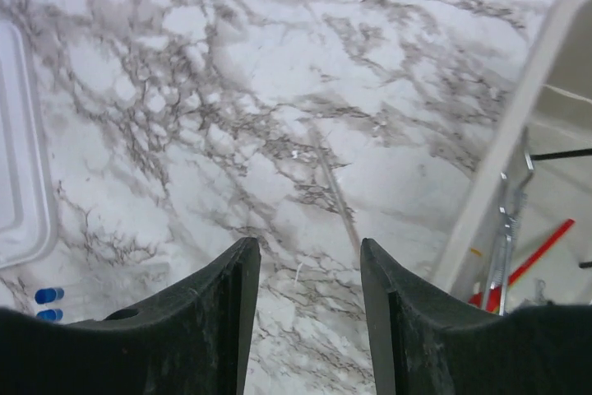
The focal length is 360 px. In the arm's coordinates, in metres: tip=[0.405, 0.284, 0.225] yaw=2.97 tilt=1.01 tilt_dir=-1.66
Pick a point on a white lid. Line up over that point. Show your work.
White lid: at (13, 218)
Spot straight below the gripper: (346, 246)
Gap right in the picture ≈ -0.372 m
Gap up in the picture ≈ 0.033 m
Picture right, in the arm's axes = (cos(yaw), sin(yaw)) = (cos(2.97), sin(2.97)) = (-0.985, 0.171)
Picture up, in the arm's axes = (-sin(yaw), cos(yaw)) = (-0.171, -0.985)
Move = gap right × picture right + gap up × picture up = -0.372 × (-0.985, 0.171) + 0.033 × (-0.171, -0.985) = (0.361, -0.096) m
New position = tip + move = (0.405, 0.284) + (0.361, -0.096) = (0.766, 0.188) m
Length of the move = √(0.361² + (-0.096)²) = 0.374 m
Already lined up (within 0.02 m)? 0.374 ≥ 0.02, so no
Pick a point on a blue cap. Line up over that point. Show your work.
Blue cap: at (47, 295)
Spot straight below the gripper: (346, 246)
Gap right in the picture ≈ -0.249 m
Gap up in the picture ≈ -0.040 m
Picture right, in the arm's axes = (cos(yaw), sin(yaw)) = (cos(2.97), sin(2.97)) = (-0.985, 0.171)
Picture up, in the arm's axes = (-sin(yaw), cos(yaw)) = (-0.171, -0.985)
Move = gap right × picture right + gap up × picture up = -0.249 × (-0.985, 0.171) + (-0.040) × (-0.171, -0.985) = (0.252, -0.003) m
New position = tip + move = (0.405, 0.284) + (0.252, -0.003) = (0.657, 0.281) m
Length of the move = √(0.252² + (-0.003)²) = 0.252 m
Already lined up (within 0.02 m)? 0.252 ≥ 0.02, so no
